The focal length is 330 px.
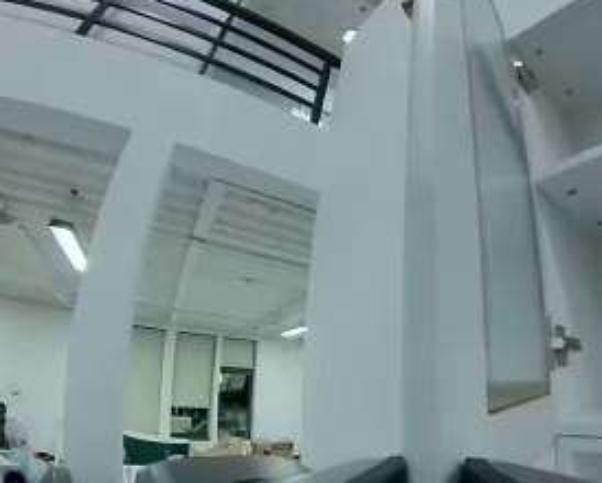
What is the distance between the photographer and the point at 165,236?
2917 mm

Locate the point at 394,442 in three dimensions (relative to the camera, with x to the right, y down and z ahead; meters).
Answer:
(0.233, 0.579, 0.833)

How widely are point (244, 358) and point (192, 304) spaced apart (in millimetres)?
1927

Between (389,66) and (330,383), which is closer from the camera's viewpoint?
(330,383)

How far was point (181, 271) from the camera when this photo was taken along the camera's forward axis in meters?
3.570

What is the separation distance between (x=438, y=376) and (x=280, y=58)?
2720 mm

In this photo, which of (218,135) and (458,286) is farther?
(218,135)

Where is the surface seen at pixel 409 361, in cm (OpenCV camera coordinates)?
(3.4, 4.0, 10.2)

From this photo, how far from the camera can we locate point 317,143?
2.030 metres

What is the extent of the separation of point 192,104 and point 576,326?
1.901 meters

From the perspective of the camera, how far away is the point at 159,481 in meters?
0.794

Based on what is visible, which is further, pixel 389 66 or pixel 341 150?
pixel 341 150

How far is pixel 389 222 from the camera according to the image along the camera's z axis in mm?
1165

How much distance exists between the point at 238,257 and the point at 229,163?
1.441 metres

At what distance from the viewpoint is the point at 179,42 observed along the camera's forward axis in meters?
2.139

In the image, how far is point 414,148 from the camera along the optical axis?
0.430ft

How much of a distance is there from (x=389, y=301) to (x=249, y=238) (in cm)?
189.7

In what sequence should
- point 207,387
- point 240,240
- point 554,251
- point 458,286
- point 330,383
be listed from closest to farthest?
point 458,286 → point 554,251 → point 330,383 → point 240,240 → point 207,387

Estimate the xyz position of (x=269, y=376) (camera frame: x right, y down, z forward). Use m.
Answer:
(-0.647, 2.285, 5.732)

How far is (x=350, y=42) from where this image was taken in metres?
2.488

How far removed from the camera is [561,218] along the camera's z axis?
0.372 m

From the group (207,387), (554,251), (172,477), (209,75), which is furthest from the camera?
(207,387)

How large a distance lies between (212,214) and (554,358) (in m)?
2.421
